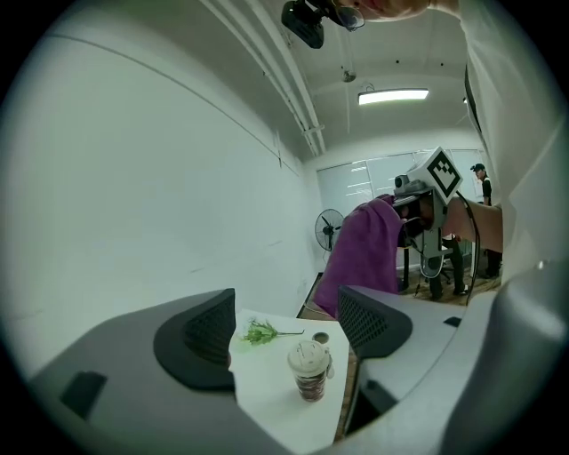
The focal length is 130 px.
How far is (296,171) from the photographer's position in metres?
2.274

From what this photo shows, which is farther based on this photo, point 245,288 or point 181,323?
point 245,288

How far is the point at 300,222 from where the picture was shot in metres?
2.053

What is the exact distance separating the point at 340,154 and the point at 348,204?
3.701 ft

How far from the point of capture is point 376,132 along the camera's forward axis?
2.300 m

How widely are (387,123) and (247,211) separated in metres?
3.644

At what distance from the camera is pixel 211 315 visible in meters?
0.055

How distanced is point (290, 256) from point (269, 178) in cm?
92.8

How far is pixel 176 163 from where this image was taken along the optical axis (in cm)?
53.4

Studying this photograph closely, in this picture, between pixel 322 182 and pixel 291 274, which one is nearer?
pixel 291 274

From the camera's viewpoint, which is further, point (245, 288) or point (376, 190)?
point (376, 190)

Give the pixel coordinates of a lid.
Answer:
(308, 371)

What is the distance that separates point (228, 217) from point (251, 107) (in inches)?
55.29

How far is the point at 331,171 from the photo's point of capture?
2.675 m

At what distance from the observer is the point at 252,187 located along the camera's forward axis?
1109 millimetres

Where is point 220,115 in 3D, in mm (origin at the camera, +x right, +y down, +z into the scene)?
(-518, -891, 849)

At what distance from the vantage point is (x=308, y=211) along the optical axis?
9.011 ft

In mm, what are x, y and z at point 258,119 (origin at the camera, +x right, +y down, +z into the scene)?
(-321, -1281, 1374)
